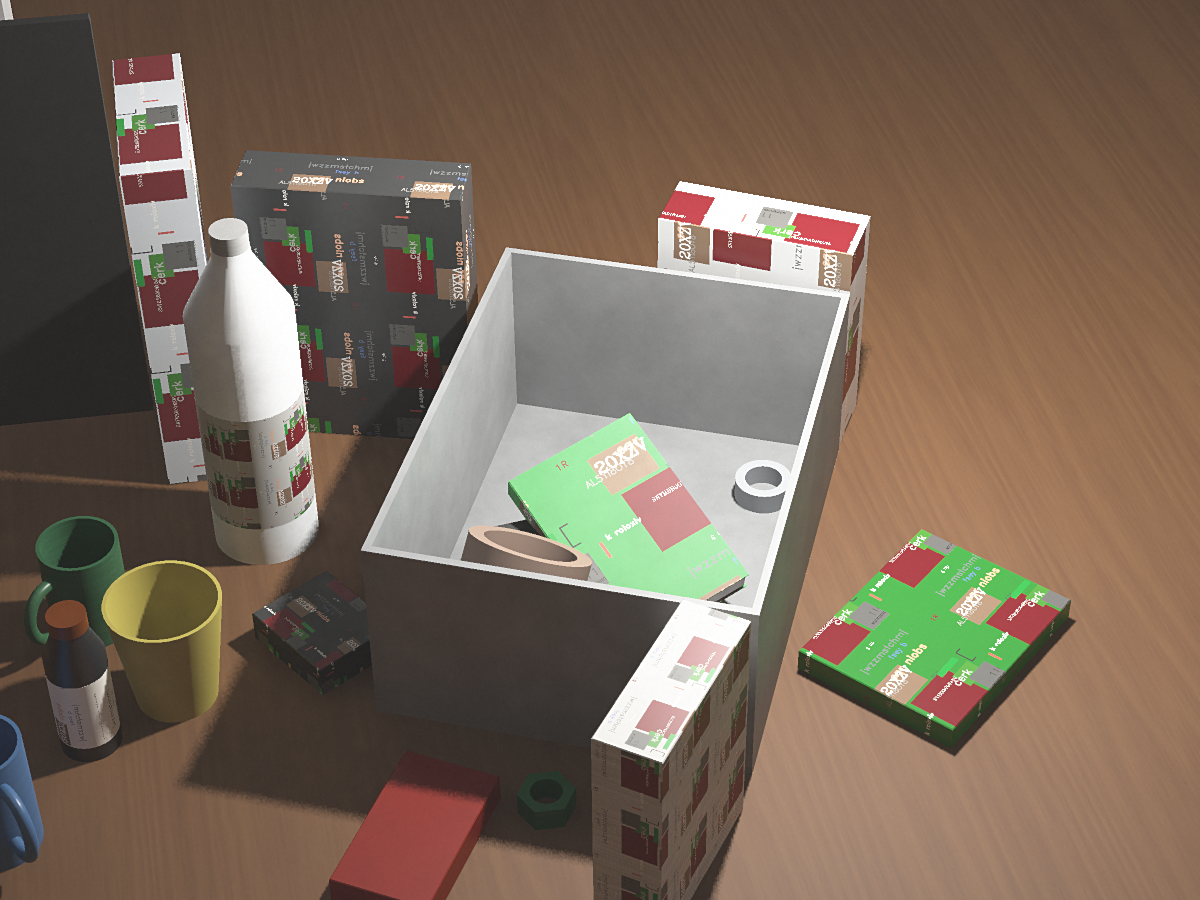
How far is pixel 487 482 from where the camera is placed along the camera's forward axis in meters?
2.093

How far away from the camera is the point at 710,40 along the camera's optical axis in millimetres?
2675

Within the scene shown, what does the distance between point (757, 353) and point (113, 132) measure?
0.838 metres

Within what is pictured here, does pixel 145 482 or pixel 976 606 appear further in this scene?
pixel 145 482

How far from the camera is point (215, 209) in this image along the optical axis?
2427 millimetres

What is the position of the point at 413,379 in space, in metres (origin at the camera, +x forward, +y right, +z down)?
(2.099, -0.163, -0.062)

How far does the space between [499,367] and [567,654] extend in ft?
1.236

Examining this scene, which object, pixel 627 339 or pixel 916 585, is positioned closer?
pixel 916 585

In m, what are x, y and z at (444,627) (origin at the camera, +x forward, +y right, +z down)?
(1.809, -0.117, 0.134)

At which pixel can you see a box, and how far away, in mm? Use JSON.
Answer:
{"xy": [934, 637], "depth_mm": 1915}

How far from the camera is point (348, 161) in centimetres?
201.6

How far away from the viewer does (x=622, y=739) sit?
159.4cm

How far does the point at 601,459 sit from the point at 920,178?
2.134ft

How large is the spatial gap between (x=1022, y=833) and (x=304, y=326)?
2.460ft

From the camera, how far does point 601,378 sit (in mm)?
2135

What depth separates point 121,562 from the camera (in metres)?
1.925

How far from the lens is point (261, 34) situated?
8.838ft

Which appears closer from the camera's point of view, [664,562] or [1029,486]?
[664,562]
